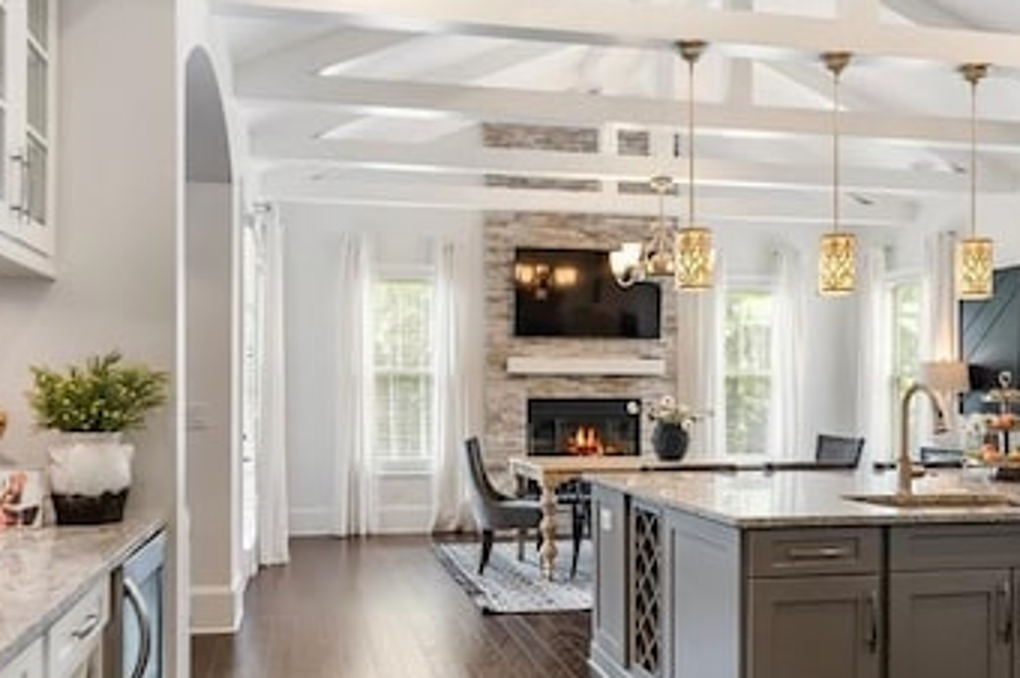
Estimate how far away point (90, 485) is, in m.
2.668
